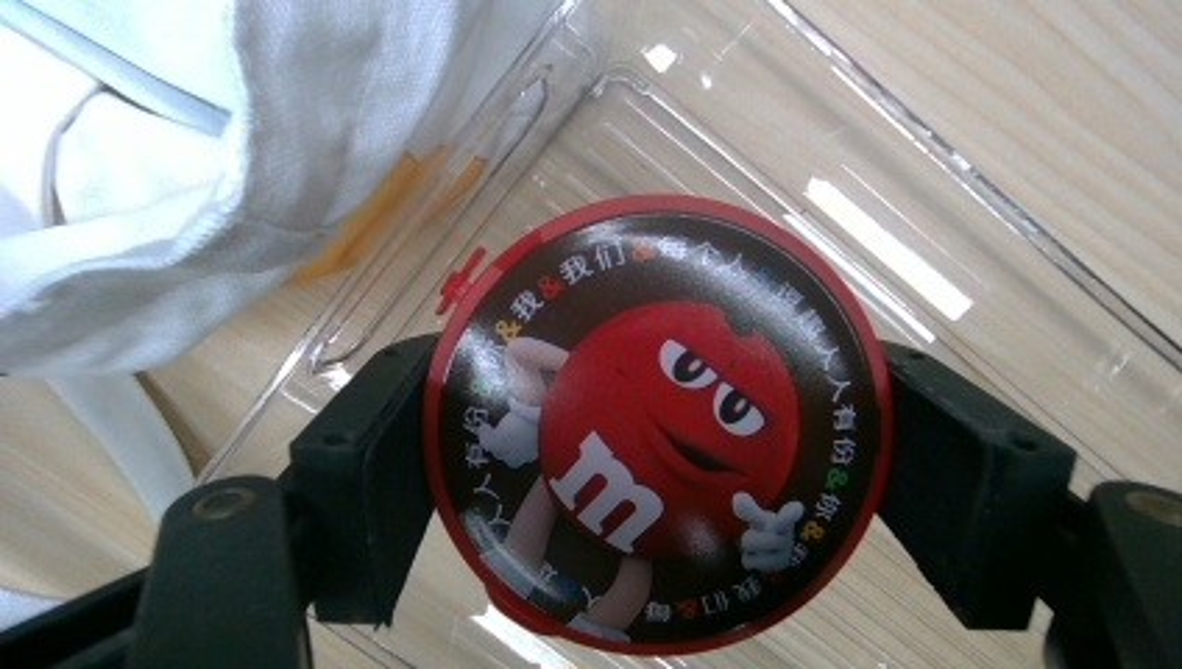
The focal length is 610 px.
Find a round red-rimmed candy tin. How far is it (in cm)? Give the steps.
Location: (656, 425)
Opposite edges: (425, 425), (890, 425)
Apparent size = 890 - 425 = 465 px
True size ≈ 5.8 cm
Depth = focal length * true size / apparent size = 610 * 5.8 / 465 = 7.6 cm
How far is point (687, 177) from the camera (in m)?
0.20
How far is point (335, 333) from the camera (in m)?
0.19
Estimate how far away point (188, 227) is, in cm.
8.2
